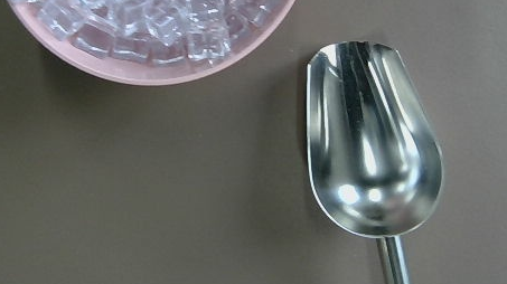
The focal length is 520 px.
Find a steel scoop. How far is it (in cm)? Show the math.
Position in the image: (375, 152)
Endpoints: (315, 196), (439, 191)
Apparent span = √((439 - 315)² + (196 - 191)²) = 124 px
Real span ≈ 9.6 cm
Depth = focal length × real span / apparent span = 520 × 9.6 / 124 = 40.3 cm
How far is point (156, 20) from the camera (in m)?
0.37
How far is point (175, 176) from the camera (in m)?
0.43
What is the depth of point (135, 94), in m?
0.42
